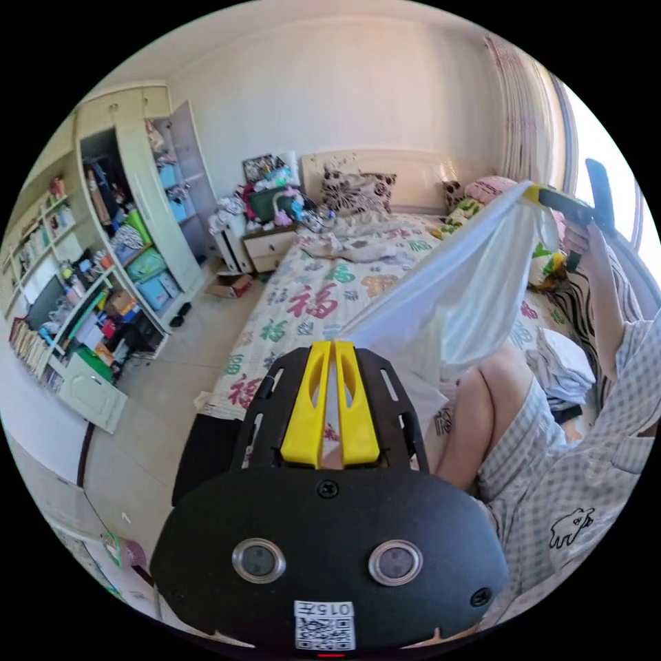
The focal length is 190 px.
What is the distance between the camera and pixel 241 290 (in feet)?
6.215

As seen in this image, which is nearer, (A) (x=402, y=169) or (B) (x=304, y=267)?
(B) (x=304, y=267)

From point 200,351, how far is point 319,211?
5.508ft

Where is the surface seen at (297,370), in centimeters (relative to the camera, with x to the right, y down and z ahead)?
(-1.8, 1.8, 9.5)

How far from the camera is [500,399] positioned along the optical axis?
336 millimetres

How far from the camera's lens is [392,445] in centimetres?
6.2

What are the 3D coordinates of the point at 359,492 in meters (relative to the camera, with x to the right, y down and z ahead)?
(0.007, 0.045, 0.044)

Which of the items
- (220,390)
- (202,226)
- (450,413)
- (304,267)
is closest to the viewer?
(450,413)

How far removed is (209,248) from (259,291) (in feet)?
4.793

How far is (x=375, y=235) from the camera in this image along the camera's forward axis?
1.325m

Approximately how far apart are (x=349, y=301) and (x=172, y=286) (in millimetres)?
2281

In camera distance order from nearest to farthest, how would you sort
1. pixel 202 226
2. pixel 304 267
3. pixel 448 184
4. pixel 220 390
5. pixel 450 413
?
1. pixel 450 413
2. pixel 220 390
3. pixel 304 267
4. pixel 448 184
5. pixel 202 226

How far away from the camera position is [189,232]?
1.984m

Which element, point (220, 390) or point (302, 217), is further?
point (302, 217)

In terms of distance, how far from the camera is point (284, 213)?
63.71 inches

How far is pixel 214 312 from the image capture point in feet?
5.928

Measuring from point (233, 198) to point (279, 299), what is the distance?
150.8 centimetres

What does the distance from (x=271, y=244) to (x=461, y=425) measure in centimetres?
194.7

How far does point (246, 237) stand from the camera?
1.673m

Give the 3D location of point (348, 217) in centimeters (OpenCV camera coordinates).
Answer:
(12.8, -104.0, 150.2)

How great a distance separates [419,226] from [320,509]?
71.29 inches

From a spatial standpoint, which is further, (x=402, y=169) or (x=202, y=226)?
(x=202, y=226)

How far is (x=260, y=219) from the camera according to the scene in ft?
5.685
